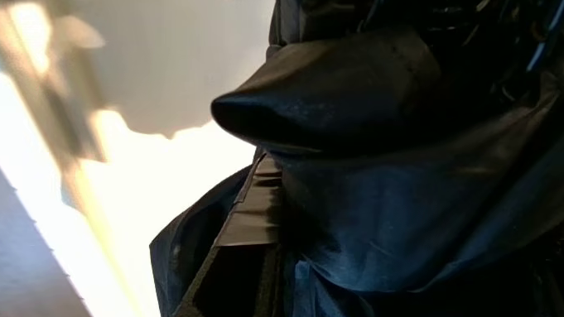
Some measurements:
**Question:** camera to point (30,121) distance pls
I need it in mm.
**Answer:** 237mm

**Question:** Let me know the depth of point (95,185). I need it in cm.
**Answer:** 30.6cm

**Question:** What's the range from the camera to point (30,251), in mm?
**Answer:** 802mm

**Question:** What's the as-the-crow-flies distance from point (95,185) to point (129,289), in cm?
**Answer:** 7.1cm

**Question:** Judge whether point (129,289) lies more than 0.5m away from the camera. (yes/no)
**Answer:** no

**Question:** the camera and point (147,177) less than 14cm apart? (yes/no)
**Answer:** no

